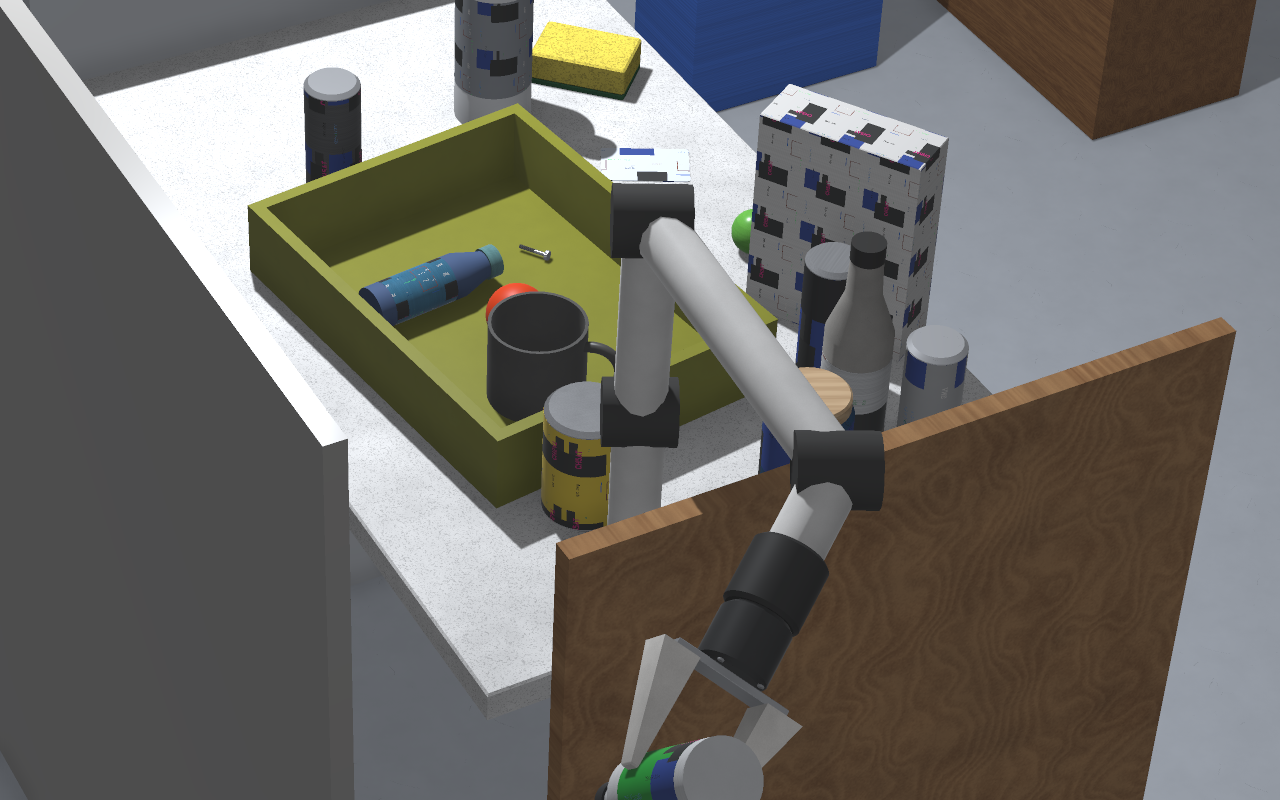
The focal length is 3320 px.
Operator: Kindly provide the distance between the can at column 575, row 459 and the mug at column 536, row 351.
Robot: That's roughly 0.24 meters.
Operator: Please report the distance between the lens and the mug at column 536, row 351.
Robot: The mug at column 536, row 351 sits about 2.96 meters away.
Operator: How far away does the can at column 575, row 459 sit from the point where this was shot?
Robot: It's 2.75 meters away.
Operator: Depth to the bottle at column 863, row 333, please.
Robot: 2.78 meters.
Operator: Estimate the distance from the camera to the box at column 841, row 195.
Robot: Depth: 2.93 meters.
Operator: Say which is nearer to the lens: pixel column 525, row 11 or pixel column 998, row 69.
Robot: Pixel column 525, row 11 is closer to the camera.
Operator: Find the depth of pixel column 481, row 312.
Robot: Maybe 3.03 meters.
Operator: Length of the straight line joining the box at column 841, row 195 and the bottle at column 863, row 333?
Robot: Approximately 0.19 meters.
